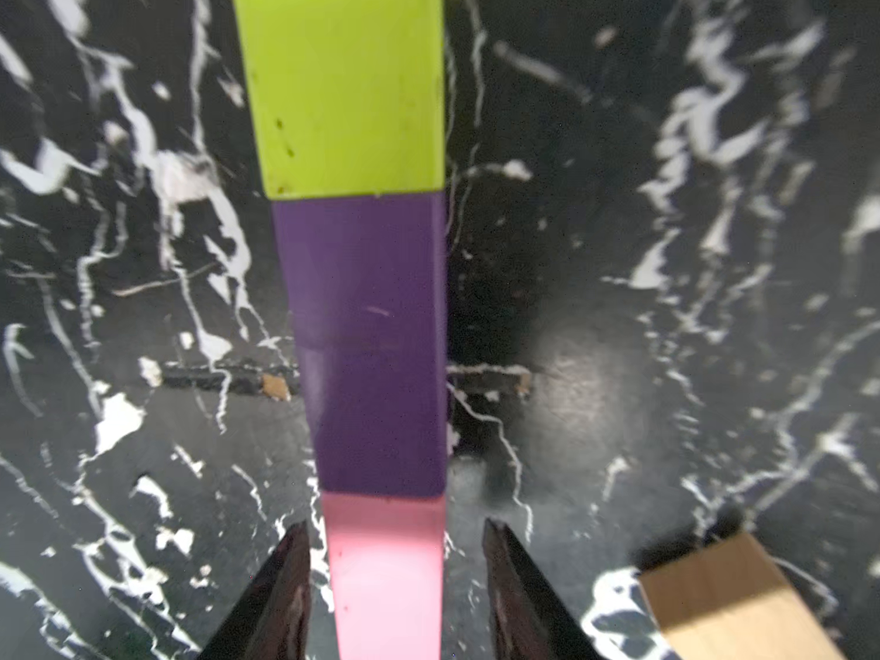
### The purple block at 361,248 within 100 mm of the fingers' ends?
Yes

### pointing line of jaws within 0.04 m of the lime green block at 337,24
No

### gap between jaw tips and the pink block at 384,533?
~0.9 cm

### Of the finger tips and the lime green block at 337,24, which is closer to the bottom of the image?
The finger tips

